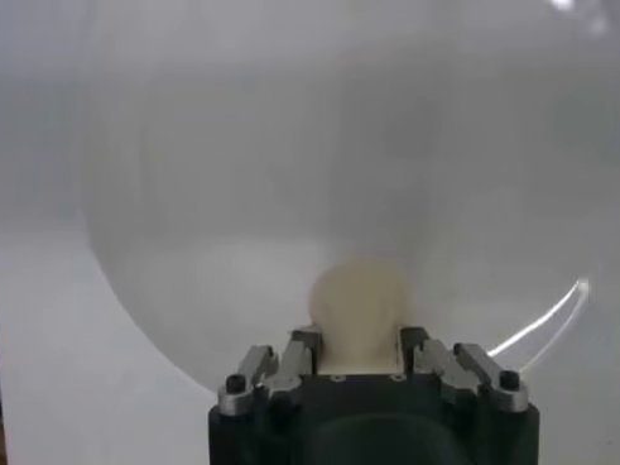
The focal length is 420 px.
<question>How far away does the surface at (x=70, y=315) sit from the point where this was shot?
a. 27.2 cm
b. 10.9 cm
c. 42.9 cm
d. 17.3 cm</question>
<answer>a</answer>
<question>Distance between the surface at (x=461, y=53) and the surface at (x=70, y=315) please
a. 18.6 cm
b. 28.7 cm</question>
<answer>b</answer>
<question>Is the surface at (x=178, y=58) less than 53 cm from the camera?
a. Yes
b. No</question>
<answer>a</answer>
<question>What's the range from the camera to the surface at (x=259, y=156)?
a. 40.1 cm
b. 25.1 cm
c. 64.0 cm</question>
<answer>b</answer>
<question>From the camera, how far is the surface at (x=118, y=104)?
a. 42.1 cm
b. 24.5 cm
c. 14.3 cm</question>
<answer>b</answer>
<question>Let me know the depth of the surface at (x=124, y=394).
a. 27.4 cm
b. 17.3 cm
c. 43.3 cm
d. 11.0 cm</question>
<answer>a</answer>
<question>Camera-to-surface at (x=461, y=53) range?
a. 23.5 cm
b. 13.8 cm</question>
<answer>a</answer>
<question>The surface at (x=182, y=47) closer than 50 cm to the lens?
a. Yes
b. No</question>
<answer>a</answer>
